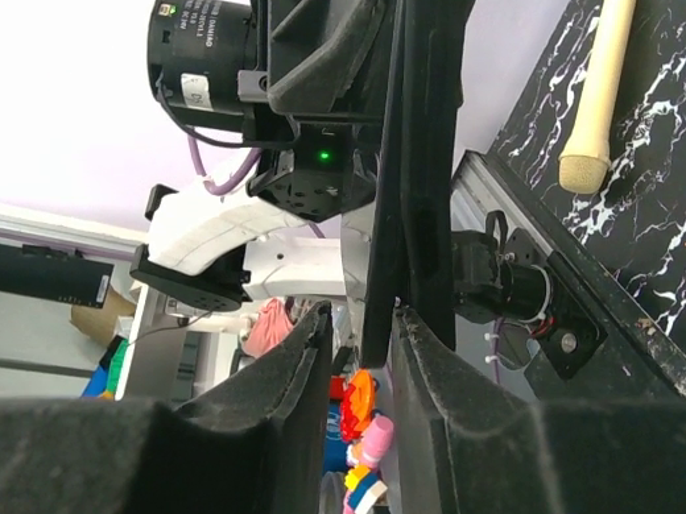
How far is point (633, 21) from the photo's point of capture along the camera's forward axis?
520mm

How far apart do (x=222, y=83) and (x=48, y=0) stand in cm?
50.8

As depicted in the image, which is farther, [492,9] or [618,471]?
[492,9]

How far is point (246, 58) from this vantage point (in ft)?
0.838

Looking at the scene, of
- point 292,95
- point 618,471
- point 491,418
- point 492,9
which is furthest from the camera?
point 492,9

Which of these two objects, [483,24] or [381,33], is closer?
[381,33]

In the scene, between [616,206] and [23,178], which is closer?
[616,206]

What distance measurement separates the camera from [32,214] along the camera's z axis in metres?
0.754

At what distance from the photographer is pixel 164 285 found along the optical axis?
0.504m

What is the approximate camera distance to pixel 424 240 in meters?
0.116

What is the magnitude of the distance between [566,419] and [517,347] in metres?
0.604

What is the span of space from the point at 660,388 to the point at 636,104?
27.5 cm

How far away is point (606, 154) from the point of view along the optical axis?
0.500 metres

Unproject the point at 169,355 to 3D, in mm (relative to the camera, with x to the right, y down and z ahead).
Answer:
(-344, 195, 1048)

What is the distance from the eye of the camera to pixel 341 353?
1129mm

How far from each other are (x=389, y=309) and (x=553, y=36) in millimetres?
651

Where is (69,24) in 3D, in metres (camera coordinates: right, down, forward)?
(-0.333, -0.283, 0.632)

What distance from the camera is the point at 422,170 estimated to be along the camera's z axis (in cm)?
10.8

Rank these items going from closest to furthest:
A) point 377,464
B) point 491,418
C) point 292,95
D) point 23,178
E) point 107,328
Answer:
point 491,418 < point 292,95 < point 23,178 < point 377,464 < point 107,328

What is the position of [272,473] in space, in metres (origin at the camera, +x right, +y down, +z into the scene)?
(-0.009, 0.028, 0.068)

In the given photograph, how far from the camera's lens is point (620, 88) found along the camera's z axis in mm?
520

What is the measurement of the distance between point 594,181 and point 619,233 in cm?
5.8

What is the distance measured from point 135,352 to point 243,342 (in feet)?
1.899
